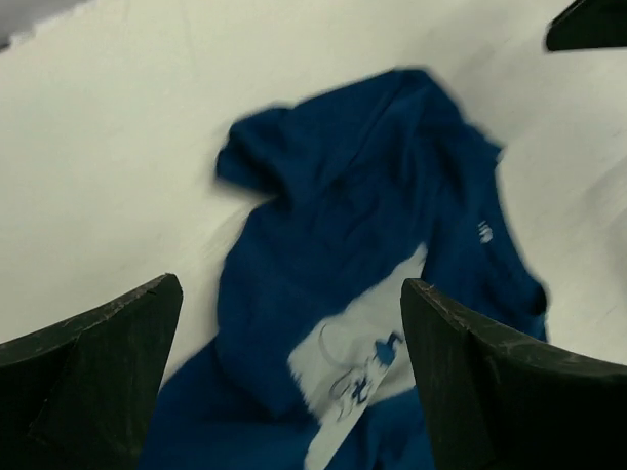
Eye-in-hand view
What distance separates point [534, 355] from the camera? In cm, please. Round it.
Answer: 8
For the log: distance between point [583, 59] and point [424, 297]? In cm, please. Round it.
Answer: 53
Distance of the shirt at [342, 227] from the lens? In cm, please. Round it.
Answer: 37
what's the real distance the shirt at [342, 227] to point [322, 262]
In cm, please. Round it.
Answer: 4
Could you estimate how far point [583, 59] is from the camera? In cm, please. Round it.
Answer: 49
